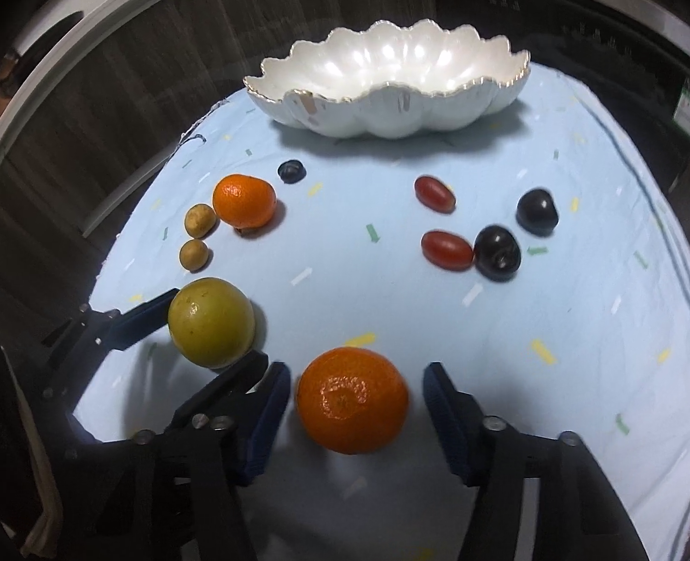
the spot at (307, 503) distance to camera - 10.1 centimeters
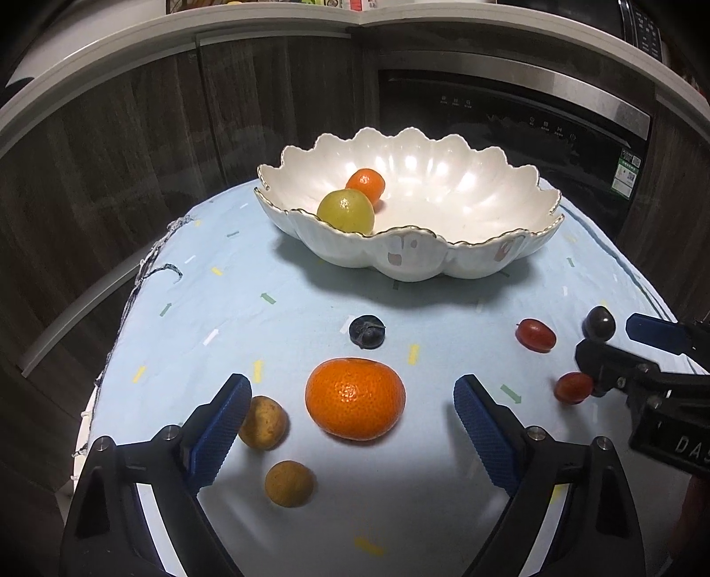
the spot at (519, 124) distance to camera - 35.4 centimeters
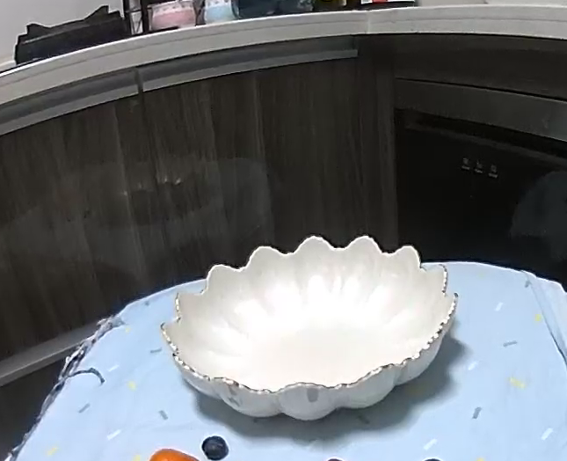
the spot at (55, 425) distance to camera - 49.0 centimeters
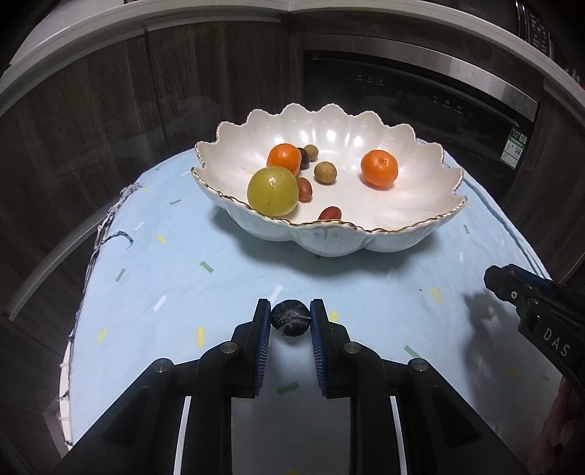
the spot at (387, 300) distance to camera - 16.2 centimeters
